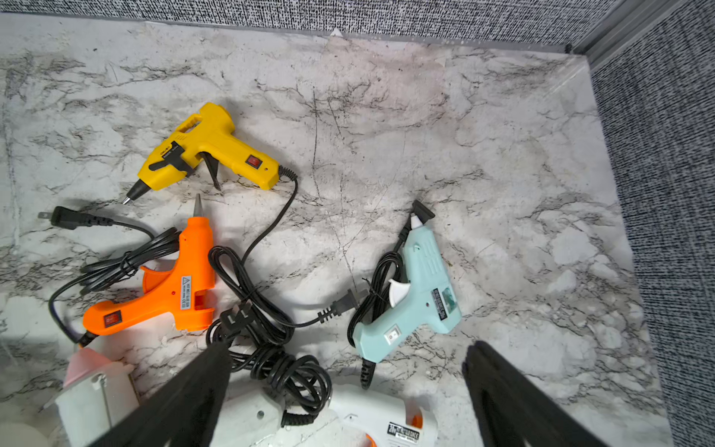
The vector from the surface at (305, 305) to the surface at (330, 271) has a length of 42 mm.
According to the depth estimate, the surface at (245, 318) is 232 mm from the camera.
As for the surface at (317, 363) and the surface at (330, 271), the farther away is the surface at (330, 271).
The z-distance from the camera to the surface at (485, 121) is 329 mm.
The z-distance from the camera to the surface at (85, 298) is 249 mm.
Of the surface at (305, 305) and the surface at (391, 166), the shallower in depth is the surface at (305, 305).
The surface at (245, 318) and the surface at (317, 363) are 78 mm apart.
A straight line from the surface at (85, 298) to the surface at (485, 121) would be 489 mm long.
